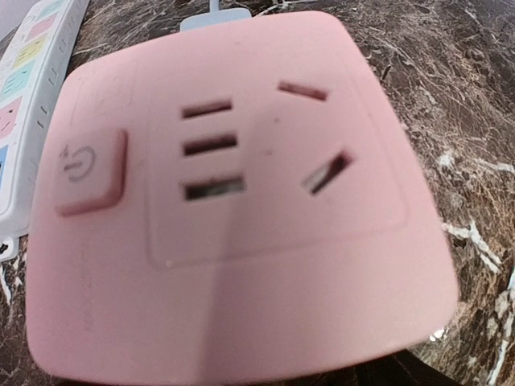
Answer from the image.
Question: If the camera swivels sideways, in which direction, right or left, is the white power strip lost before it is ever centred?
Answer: Right.

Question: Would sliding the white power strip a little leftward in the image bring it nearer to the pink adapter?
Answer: No.

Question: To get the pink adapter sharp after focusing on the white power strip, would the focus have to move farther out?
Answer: No.

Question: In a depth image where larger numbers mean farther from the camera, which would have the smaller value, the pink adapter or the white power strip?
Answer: The pink adapter.

